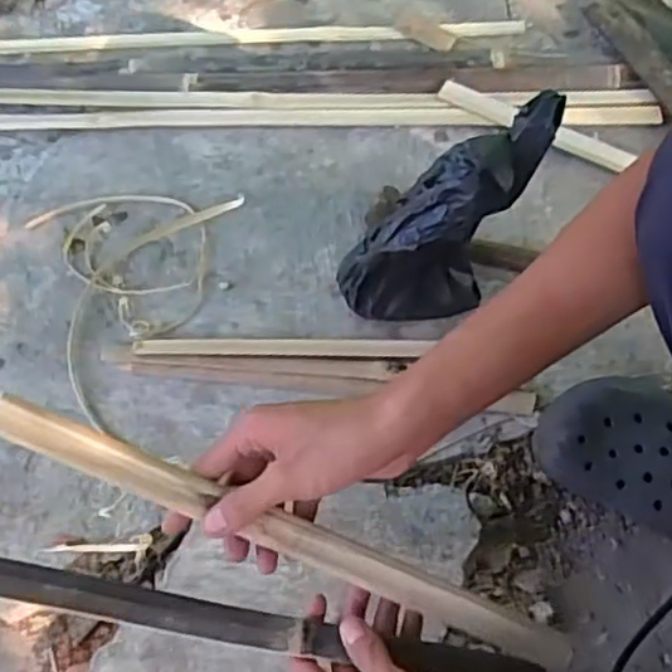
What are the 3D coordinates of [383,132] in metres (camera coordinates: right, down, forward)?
(0.056, -0.239, 0.939)

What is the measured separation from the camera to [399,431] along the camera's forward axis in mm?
475

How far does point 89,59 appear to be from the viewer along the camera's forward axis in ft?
3.421

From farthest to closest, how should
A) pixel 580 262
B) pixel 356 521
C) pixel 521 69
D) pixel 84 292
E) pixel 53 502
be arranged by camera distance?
pixel 521 69 > pixel 84 292 > pixel 53 502 > pixel 356 521 > pixel 580 262

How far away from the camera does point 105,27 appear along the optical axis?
3.572 ft

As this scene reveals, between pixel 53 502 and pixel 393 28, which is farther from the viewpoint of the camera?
pixel 393 28

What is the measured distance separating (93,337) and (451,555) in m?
0.431

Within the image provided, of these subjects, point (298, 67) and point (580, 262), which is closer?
point (580, 262)

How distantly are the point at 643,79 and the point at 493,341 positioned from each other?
0.604 meters

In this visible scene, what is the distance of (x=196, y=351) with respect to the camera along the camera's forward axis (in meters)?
0.798

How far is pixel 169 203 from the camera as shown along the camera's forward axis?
3.033 feet

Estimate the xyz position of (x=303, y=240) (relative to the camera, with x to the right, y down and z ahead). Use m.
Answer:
(-0.034, -0.103, 0.867)

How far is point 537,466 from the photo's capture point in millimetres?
732

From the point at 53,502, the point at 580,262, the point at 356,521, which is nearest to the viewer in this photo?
the point at 580,262

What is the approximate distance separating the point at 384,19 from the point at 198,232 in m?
0.386

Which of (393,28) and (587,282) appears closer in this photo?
(587,282)

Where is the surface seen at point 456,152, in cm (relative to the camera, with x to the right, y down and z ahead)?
(10.3, -15.6, 67.8)

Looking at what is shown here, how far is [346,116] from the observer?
0.949 metres

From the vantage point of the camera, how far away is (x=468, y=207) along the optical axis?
646 mm

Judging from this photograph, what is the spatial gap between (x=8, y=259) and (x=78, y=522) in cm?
33.6

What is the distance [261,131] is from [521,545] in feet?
1.840

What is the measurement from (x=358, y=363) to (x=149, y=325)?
0.227 meters

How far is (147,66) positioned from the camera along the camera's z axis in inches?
40.31
